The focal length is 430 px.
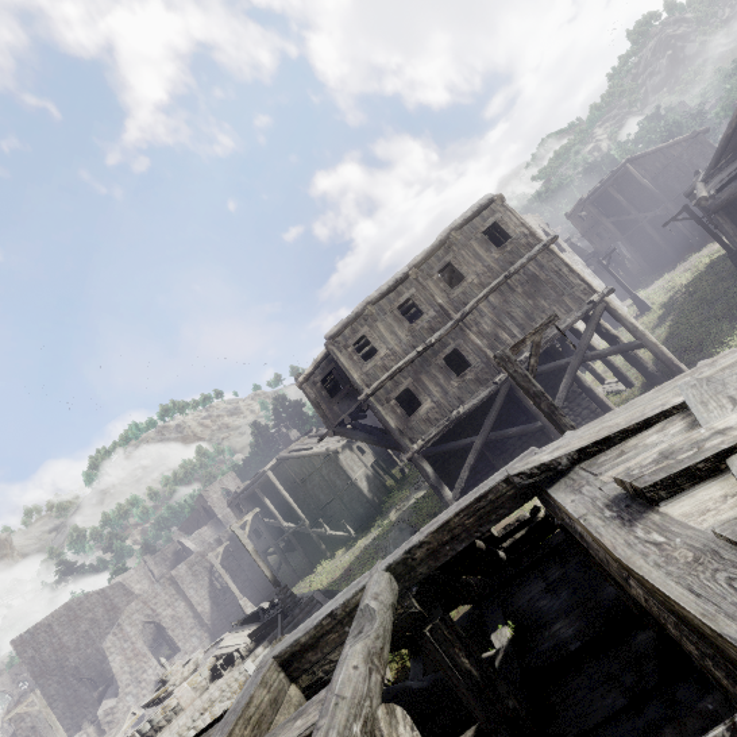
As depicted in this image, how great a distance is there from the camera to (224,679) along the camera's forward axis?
1750cm

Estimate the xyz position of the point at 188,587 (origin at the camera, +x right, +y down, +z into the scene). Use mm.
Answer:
(-16389, 20002, 39313)

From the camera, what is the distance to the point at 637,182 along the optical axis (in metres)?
43.0

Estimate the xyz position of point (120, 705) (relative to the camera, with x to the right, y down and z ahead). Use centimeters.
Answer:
(-1957, 2665, 3409)

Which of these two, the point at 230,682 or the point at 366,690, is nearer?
the point at 366,690

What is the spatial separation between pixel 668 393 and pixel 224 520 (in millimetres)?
70149

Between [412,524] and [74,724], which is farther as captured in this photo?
[74,724]

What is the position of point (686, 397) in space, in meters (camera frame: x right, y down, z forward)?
(2.89, 0.27, 3.89)

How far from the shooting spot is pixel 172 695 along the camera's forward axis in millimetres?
18135

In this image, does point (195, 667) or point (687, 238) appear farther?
point (687, 238)

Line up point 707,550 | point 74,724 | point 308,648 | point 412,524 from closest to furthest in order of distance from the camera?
1. point 707,550
2. point 308,648
3. point 412,524
4. point 74,724

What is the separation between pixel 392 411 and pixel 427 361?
7.82 ft

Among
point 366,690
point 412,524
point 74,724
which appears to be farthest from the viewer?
point 74,724

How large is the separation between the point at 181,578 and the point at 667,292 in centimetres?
4759

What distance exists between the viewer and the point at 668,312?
1082 inches

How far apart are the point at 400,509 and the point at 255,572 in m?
20.3

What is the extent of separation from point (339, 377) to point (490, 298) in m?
7.37

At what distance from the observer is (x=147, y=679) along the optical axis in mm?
35461

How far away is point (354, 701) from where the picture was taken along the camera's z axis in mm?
3254

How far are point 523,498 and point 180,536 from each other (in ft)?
239

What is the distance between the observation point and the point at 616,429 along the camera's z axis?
4.00m

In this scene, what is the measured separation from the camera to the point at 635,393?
18.6 metres

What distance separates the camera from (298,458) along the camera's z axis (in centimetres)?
3824
